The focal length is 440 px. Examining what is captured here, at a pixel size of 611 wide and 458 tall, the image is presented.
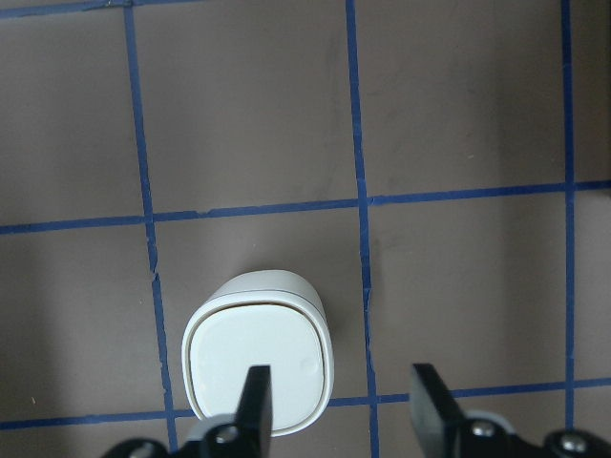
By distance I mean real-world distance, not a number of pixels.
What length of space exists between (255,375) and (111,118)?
427 mm

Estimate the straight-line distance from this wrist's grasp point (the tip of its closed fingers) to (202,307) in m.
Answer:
0.250

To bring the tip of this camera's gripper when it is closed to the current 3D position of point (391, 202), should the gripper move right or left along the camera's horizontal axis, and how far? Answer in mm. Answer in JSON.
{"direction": "right", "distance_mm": 81}

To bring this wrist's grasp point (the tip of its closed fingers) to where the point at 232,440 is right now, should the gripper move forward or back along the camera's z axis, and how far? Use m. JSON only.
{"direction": "back", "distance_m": 0.053}

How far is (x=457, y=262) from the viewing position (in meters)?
0.510

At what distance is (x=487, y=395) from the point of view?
0.530 meters

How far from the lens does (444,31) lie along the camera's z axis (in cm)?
47.7

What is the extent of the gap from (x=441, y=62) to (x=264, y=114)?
20.1 cm

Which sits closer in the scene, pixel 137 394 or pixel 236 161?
pixel 236 161

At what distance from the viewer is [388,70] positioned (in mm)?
482

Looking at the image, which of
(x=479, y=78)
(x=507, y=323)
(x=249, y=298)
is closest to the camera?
(x=249, y=298)

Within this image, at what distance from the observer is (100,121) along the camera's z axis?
1.590ft

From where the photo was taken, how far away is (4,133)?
1.590ft

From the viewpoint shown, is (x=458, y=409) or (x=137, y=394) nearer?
(x=458, y=409)

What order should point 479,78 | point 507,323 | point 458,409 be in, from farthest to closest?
point 507,323 > point 479,78 > point 458,409

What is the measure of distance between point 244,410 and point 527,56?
498 millimetres

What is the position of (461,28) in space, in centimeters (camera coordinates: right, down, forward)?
(16.3, -21.4, 47.6)

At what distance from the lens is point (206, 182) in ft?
1.627

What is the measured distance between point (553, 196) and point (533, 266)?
84mm

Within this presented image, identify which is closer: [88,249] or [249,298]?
[249,298]

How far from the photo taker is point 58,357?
52.2 centimetres

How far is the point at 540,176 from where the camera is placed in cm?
49.8

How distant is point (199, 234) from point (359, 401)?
0.903ft

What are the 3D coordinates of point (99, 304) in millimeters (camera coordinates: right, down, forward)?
(-246, 92, 513)

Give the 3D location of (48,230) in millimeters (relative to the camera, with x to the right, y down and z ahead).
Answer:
(-299, 5, 501)

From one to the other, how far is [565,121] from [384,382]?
36.3 cm

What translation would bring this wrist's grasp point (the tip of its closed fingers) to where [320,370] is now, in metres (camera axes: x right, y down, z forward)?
(-0.003, 0.065, 0.223)
